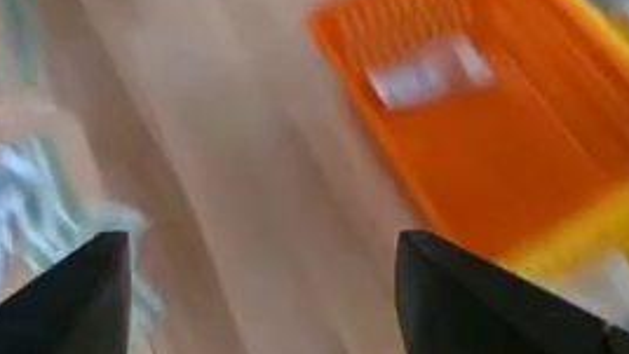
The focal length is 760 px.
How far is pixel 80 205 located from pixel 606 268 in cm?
26.3

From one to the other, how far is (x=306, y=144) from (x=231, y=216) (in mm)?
58

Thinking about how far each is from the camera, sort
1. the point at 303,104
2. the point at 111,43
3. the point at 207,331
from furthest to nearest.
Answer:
the point at 111,43
the point at 303,104
the point at 207,331

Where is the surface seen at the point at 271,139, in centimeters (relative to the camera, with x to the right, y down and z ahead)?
(-2.6, -2.1, 42.6)

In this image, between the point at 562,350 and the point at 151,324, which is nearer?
the point at 562,350

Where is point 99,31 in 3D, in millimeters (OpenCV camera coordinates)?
(-139, -94, 474)

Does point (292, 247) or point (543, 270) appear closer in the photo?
point (543, 270)

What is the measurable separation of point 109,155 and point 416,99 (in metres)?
0.175

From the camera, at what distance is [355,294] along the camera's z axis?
1.249 ft

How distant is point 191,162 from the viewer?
423mm

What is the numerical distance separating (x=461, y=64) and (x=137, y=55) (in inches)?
7.57

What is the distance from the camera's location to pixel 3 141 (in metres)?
0.438

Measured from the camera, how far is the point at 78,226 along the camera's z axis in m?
0.408

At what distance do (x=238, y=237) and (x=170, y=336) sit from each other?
6.1 cm

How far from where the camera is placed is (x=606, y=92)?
376 millimetres

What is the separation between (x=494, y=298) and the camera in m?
0.085

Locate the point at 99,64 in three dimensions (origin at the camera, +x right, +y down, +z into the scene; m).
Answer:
(-0.135, -0.071, 0.461)

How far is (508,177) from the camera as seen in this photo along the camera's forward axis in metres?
0.400

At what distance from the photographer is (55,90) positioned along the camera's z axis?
455 mm

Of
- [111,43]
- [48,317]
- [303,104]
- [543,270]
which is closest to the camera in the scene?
[48,317]

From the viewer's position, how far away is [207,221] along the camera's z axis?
15.95 inches

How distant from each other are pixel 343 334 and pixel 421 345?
0.277m

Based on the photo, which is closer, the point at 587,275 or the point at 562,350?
the point at 562,350
